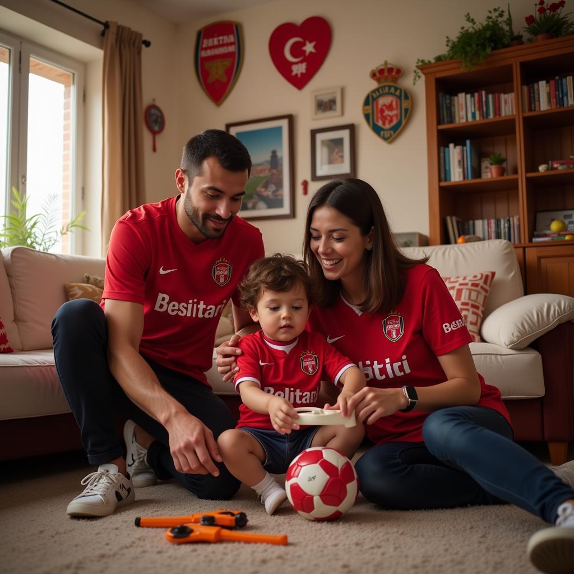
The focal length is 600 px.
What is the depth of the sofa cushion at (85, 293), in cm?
288.4
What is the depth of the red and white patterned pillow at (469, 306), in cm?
277.1
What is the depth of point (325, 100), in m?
4.398
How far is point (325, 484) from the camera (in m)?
1.443
